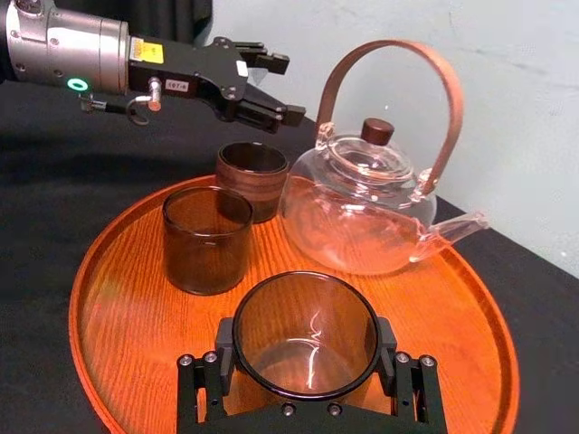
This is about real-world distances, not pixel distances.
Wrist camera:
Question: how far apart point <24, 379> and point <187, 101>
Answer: About 537 mm.

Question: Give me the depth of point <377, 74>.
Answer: About 547 mm.

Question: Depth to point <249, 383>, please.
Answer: About 156 mm.

